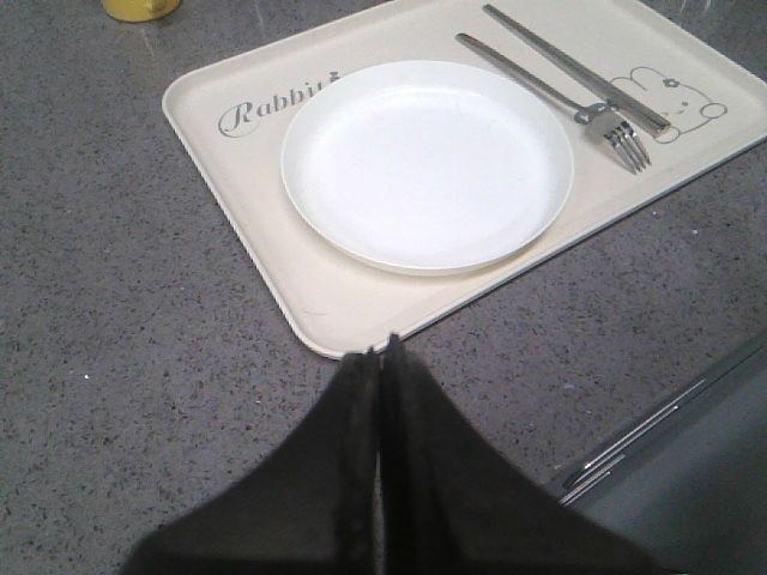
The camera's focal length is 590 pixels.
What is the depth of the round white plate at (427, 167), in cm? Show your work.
Physical size: about 18.1 cm
Opposite edges: (282, 167), (572, 167)
Apparent size = 572 - 282 = 290 px
Depth = focal length * physical size / apparent size = 590 * 18.1 / 290 = 36.8 cm
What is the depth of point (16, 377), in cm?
30.8
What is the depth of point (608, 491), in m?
0.272
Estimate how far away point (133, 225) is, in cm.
36.7
